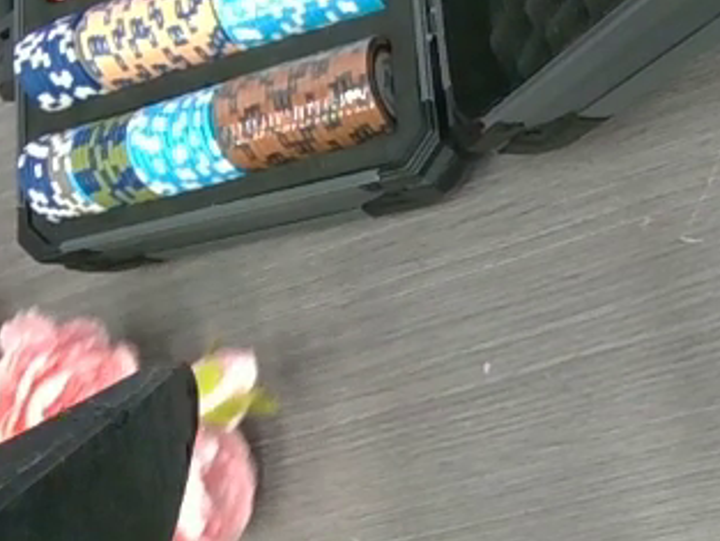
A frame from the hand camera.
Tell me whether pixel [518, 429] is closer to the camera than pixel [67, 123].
yes
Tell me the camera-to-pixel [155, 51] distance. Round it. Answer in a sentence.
Pixel [155, 51] lies at roughly 17 inches from the camera.
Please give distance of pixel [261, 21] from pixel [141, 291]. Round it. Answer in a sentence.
The straight-line distance between pixel [261, 21] and pixel [141, 291] is 6 inches.
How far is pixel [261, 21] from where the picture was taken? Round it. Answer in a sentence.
The estimated depth of pixel [261, 21] from the camera is 16 inches.
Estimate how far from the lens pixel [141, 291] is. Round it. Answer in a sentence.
Relative to the camera, pixel [141, 291] sits at a depth of 20 inches.
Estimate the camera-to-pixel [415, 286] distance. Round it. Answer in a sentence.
From where the picture was taken, pixel [415, 286] is about 17 inches away.
